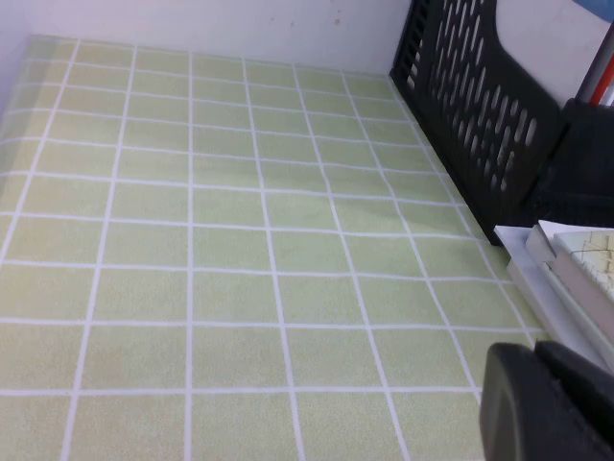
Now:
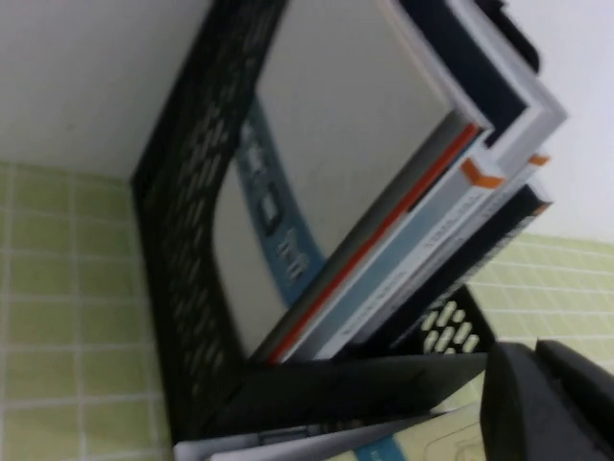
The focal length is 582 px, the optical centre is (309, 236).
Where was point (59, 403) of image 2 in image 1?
[374, 205]
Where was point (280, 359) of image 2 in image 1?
[604, 103]
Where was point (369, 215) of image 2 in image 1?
out of view
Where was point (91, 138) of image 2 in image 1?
[357, 27]
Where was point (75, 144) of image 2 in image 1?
[344, 36]
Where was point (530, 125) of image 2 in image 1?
out of view
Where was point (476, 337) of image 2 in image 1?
out of view
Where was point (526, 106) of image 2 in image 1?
out of view
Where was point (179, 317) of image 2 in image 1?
[470, 135]
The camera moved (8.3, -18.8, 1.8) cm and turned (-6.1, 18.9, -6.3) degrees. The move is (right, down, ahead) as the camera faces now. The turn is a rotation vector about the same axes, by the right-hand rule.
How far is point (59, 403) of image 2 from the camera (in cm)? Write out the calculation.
Same point in image 1: (374, 205)
Lens distortion: small
With the camera's turn undone = (374, 205) rotated by (6.1, -18.9, 6.3) degrees = (186, 137)
Disparity in y = 137 - 403 = -266 px
Pixels from centre = 137 - 236 = -99 px
Depth = (focal length · move down - pixels from centre · move ahead) / disparity = (582 · (-18.8) - (-99) · 1.8) / (-266) = (-10941.6 - (-178.2)) / (-266) = -10763.4 / (-266) = 40.5 cm
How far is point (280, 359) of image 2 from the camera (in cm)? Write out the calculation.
Same point in image 1: (604, 103)
Lens distortion: small
With the camera's turn undone = (604, 103) rotated by (6.1, -18.9, 6.3) degrees = (410, 74)
Disparity in y = 74 - 359 = -285 px
Pixels from centre = 74 - 236 = -162 px
Depth = (focal length · move down - pixels from centre · move ahead) / disparity = (582 · (-18.8) - (-162) · 1.8) / (-285) = (-10941.6 - (-291.6)) / (-285) = -10650 / (-285) = 37.4 cm
